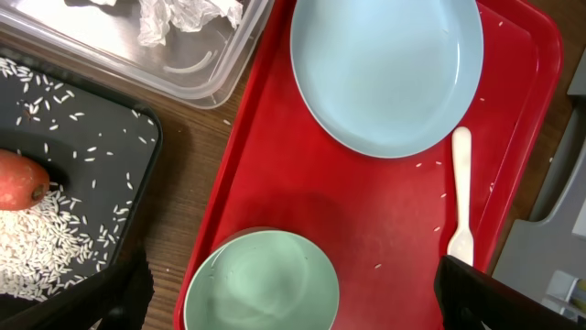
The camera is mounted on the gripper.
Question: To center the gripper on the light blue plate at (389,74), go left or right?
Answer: right

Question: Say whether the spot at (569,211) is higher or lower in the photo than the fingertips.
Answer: Higher.

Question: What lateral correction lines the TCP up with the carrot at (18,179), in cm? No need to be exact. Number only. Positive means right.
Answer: -18

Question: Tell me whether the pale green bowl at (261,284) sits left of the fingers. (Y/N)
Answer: Y.

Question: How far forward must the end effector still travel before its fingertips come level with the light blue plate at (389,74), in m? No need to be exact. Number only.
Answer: 0.21

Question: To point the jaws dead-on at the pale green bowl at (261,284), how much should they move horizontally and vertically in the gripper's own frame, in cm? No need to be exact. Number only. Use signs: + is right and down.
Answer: (-3, 14)

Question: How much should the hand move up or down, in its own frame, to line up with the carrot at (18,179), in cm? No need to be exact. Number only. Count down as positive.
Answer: 2

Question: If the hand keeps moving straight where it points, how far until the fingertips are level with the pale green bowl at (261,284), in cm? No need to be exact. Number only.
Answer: 13

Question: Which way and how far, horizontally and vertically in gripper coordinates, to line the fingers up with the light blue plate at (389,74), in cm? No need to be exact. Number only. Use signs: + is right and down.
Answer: (9, -3)

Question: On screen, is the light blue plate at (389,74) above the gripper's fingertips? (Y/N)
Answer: Y.

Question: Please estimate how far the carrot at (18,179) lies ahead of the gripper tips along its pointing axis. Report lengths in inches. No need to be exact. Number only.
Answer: 4

